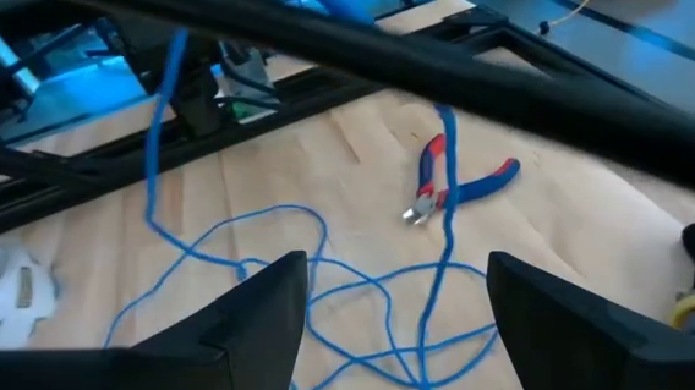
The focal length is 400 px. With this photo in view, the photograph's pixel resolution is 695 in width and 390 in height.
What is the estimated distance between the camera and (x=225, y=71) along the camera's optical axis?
482mm

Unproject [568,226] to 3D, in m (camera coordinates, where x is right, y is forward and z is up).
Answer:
(0.162, 0.282, -0.023)

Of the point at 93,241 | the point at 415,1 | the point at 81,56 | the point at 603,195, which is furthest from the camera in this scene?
the point at 81,56

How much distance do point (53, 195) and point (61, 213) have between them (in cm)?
2.1

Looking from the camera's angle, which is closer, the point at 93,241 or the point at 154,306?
the point at 154,306

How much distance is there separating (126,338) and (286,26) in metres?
0.30

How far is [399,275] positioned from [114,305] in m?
0.23

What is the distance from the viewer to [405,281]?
281mm

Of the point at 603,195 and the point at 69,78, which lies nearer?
the point at 603,195

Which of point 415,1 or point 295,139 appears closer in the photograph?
point 295,139

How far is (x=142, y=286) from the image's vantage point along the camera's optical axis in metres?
0.33

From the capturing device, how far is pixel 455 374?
22.9 cm

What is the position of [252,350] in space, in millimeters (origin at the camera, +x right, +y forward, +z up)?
(-16, 68, -26)

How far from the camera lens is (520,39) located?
456mm

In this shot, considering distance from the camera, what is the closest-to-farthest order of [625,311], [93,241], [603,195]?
[625,311], [603,195], [93,241]

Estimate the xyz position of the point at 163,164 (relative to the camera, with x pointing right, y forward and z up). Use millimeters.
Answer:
(-199, 436, 33)

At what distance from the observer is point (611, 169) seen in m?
0.31

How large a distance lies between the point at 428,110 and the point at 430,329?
0.796 ft

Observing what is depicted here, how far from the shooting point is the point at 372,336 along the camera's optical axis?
10.14 inches

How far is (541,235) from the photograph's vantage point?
282 millimetres

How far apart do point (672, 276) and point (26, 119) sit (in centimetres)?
316.7

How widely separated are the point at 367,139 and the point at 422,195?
0.342 feet

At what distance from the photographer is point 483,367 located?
0.23 metres
